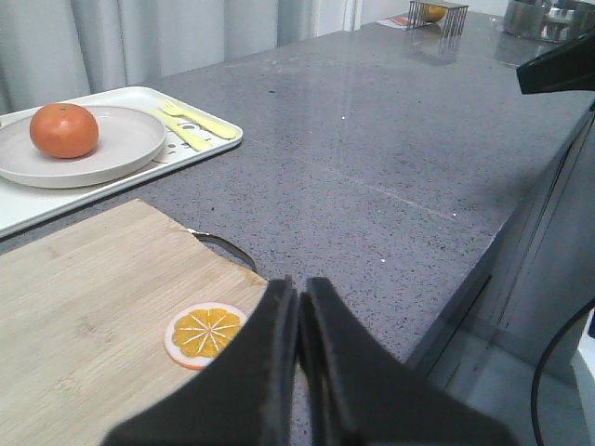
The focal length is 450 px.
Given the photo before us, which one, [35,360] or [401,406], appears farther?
[35,360]

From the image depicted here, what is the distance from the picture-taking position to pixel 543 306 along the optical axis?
1221 mm

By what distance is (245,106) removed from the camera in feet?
2.418

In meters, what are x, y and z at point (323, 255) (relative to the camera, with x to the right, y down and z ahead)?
(0.024, 0.050, 0.421)

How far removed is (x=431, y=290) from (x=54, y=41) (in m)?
0.633

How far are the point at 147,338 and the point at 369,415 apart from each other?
0.933 ft

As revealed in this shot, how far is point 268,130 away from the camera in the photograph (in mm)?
659

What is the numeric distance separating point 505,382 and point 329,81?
1.002 meters

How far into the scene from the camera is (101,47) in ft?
2.413

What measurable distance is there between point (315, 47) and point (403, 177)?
0.628 metres

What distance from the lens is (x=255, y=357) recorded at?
0.262ft

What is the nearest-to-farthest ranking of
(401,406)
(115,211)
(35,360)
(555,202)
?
(401,406) < (35,360) < (115,211) < (555,202)

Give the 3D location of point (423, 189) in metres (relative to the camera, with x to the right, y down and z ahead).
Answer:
(0.146, -0.016, 0.533)

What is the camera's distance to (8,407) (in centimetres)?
26.8

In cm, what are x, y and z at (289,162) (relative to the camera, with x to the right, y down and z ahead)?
(-1.1, -5.1, 57.7)

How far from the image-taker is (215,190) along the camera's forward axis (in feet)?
1.670

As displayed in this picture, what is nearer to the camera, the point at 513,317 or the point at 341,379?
the point at 341,379

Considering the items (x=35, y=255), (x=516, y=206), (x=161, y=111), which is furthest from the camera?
(x=161, y=111)

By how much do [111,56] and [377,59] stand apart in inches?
21.66

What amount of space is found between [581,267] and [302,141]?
34.38 inches

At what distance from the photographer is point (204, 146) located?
58.7cm

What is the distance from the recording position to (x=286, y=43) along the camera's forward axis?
1.119 meters

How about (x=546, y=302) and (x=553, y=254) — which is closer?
(x=553, y=254)
